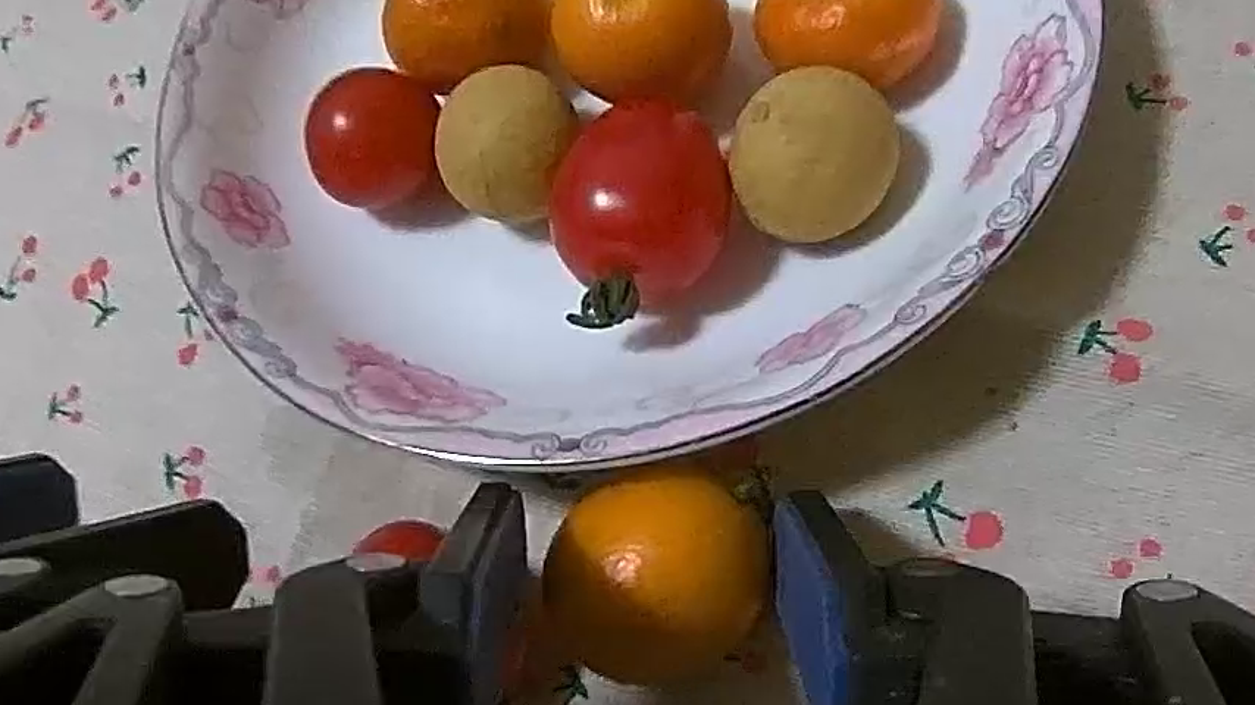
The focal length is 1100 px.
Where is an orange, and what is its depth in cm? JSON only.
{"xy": [659, 577], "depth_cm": 12.9}
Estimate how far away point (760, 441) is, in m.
0.183
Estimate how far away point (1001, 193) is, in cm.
16.0
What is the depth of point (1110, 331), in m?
0.176
